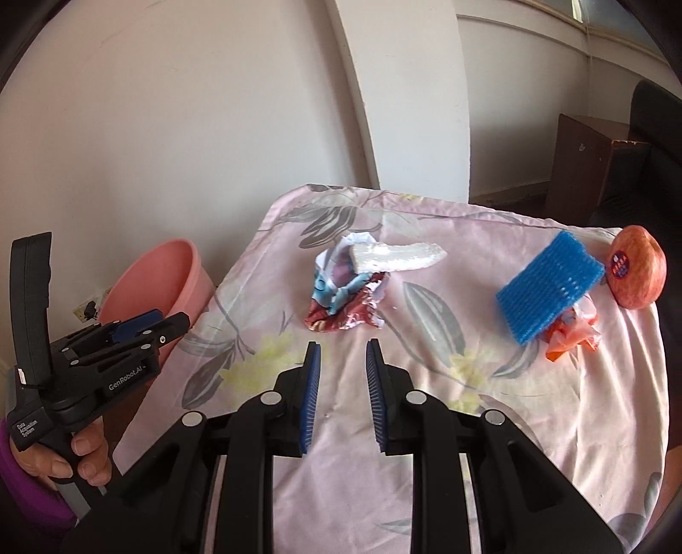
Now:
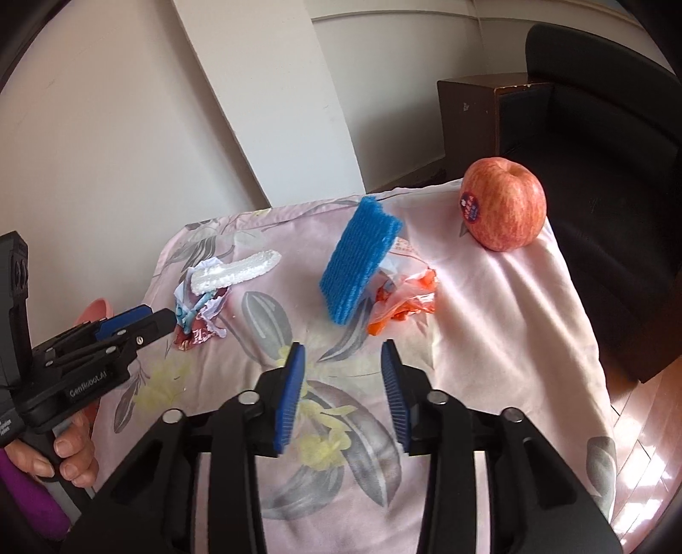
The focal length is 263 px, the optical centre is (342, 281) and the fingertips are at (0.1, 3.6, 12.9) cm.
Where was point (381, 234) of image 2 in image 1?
[586, 274]
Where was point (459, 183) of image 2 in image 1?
[602, 234]
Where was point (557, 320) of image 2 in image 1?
[653, 377]
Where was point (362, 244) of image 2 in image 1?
[563, 277]
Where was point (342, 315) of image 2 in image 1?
[529, 336]
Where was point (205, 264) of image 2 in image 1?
[357, 238]
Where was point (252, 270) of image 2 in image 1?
[419, 260]
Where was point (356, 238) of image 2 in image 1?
[556, 268]
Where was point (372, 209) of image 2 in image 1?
[577, 247]
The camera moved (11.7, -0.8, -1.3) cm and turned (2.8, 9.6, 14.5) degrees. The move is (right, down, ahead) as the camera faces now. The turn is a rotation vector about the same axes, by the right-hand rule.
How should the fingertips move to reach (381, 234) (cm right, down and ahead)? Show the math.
Same point in image 1: (586, 274)
Lens distortion: too large to triangulate
Depth ≈ 16.0 cm
Right of the camera = (x - centre x) * depth / focal length = (381 - 342) * 16.0 / 263 = 2.4 cm
Down from the camera = (y - centre y) * depth / focal length = (234 - 281) * 16.0 / 263 = -2.9 cm
Offset = (right, down, depth) - fingertips = (2.4, -2.9, 16.0) - (0.1, 3.6, 12.9) = (2.3, -6.5, 3.1) cm
Between the fingers? no
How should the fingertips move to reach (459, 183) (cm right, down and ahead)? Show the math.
Same point in image 1: (602, 234)
Lens distortion: too large to triangulate
Depth ≈ 25.1 cm
Right of the camera ≈ 12.6 cm
Down from the camera ≈ -10.6 cm
Offset = (right, down, depth) - fingertips = (12.6, -10.6, 25.1) - (0.1, 3.6, 12.9) = (12.5, -14.2, 12.2) cm
Between the fingers? no
